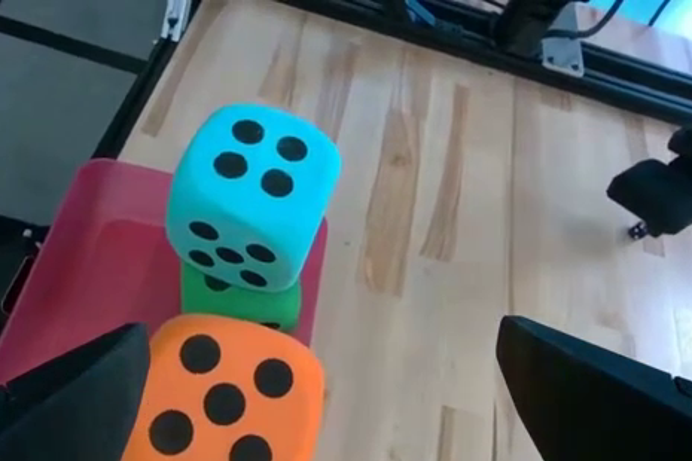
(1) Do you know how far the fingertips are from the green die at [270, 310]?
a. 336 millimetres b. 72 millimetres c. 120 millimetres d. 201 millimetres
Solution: d
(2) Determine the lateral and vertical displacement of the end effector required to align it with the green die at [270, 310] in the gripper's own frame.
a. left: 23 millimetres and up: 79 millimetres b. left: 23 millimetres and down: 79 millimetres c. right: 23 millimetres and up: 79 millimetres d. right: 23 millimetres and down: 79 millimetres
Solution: b
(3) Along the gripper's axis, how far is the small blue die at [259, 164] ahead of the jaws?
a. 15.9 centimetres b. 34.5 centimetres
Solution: a
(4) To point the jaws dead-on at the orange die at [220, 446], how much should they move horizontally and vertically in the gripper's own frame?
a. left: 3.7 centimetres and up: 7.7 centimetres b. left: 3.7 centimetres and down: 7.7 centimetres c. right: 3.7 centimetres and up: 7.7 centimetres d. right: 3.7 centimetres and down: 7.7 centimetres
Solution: b
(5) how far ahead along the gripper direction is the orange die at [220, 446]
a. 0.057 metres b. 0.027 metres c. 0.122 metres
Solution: a
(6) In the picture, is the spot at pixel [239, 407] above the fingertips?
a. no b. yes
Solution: a
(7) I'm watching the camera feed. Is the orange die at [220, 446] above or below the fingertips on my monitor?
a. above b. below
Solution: b
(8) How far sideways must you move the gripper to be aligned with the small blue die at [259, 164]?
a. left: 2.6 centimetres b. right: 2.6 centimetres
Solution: a
